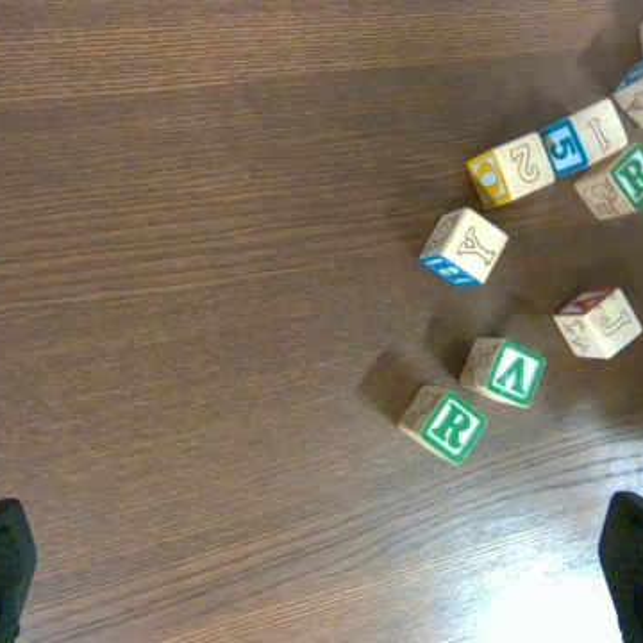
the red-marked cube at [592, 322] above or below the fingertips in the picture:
above
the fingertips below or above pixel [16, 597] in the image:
above
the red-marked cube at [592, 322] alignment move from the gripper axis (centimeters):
right: 15.3, down: 7.1
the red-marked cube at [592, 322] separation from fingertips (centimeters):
28.0
